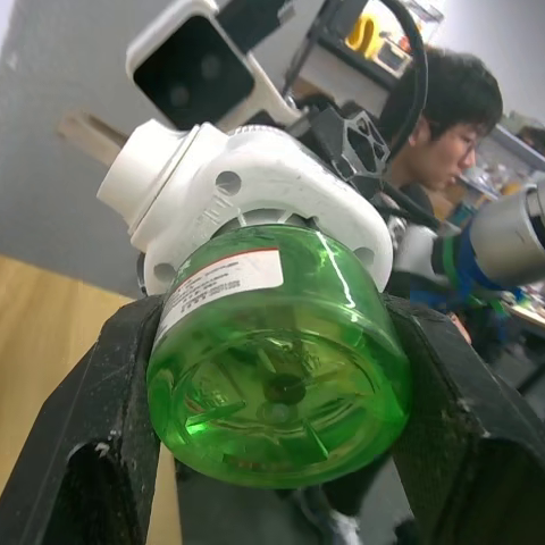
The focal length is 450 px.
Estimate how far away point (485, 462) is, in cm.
5.7
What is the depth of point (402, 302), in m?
0.09
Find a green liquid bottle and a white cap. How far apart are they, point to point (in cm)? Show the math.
Green liquid bottle: pixel (279, 368), depth ≈ 7.0 cm
White cap: pixel (145, 161), depth ≈ 13.3 cm
Gap in the image plane ≈ 5.8 cm
Depth gap = 13.3 - 7.0 = 6.3 cm
Total distance = sqrt(gap in the image plane^2 + depth gap^2) = sqrt(5.8^2 + 6.3^2) = 8.6 cm
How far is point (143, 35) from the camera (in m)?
0.20
